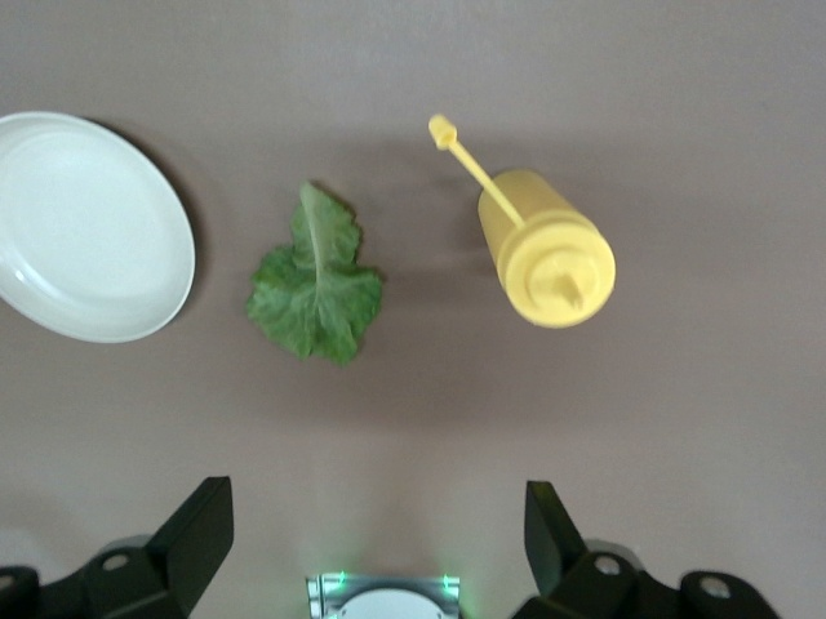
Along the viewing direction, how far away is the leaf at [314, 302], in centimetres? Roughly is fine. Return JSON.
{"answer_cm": 45}
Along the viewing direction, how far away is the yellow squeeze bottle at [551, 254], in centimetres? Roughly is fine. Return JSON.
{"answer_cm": 27}
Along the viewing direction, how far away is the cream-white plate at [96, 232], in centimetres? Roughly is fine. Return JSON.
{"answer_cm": 44}
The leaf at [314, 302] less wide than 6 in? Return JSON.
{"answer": true}
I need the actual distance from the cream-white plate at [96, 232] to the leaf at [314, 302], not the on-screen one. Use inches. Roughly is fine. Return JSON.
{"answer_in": 8}
